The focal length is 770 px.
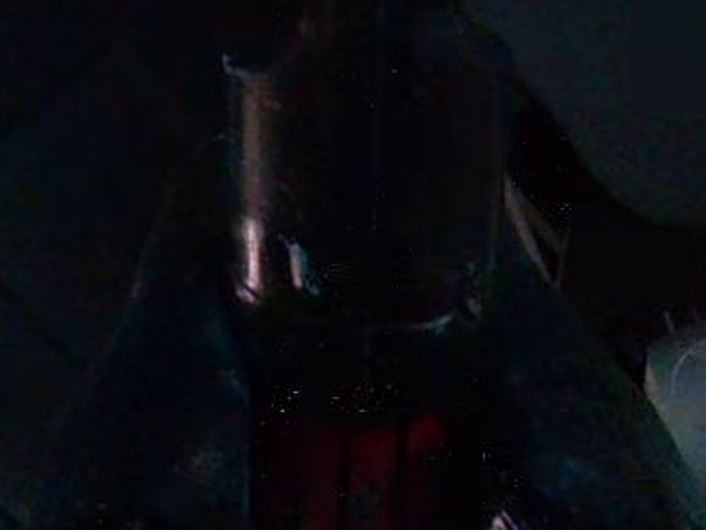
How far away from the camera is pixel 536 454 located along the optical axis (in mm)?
61

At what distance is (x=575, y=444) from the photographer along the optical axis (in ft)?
0.202

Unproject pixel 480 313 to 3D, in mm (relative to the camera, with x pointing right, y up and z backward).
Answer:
(10, -4, -64)

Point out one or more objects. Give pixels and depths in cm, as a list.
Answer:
- metal-and-red handle (356, 313): 6.2 cm

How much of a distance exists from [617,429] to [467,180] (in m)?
0.023

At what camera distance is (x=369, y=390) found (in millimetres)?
65

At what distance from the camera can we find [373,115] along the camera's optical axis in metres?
0.057

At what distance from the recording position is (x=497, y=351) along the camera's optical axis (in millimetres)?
67

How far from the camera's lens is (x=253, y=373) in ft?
0.215

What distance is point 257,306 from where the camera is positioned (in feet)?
0.209

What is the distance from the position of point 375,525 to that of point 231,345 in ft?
0.072

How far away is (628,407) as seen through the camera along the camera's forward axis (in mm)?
65

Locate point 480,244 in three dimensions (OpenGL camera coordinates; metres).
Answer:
(0.010, 0.002, -0.062)

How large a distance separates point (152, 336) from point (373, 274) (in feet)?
0.063

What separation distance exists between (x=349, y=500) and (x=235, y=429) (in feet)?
0.050
